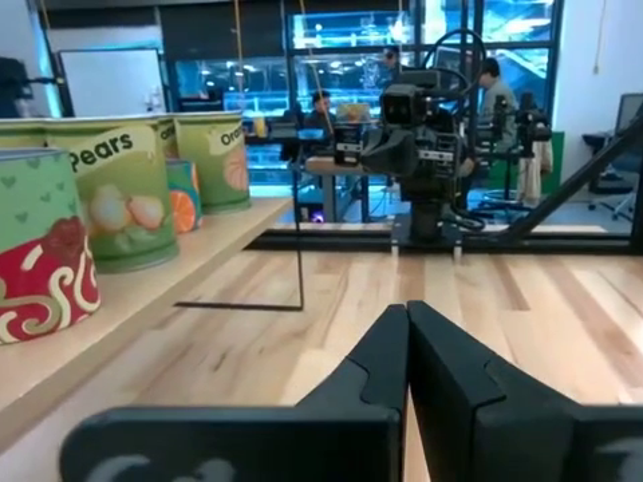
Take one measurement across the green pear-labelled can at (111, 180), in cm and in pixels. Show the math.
Physical size ≈ 9.7 cm
Edge pixels: (101, 118), (127, 271)
Size in the image = sqrt((127 - 101)^2 + (271 - 118)^2) = 155 px
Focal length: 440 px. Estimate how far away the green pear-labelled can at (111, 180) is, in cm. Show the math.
Distance = focal length * physical size / size in the image = 440 * 9.7 / 155 = 27.5 cm
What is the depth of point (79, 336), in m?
0.21
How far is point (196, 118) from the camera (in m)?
0.41
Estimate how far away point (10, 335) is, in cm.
19.9
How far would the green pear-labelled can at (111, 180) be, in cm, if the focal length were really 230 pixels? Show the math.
Distance = focal length * physical size / size in the image = 230 * 9.7 / 155 = 14.4 cm
